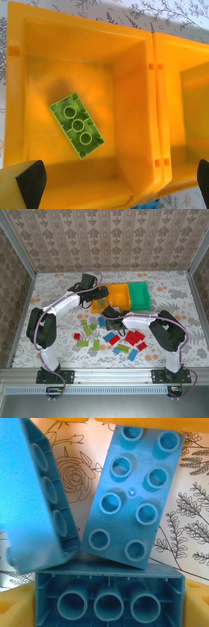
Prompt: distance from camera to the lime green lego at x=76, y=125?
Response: Roughly 0.192 meters from the viewpoint.

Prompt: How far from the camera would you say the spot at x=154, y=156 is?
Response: It's about 0.154 meters away.

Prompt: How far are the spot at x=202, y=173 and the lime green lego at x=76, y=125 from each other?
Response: My estimate is 0.133 meters.

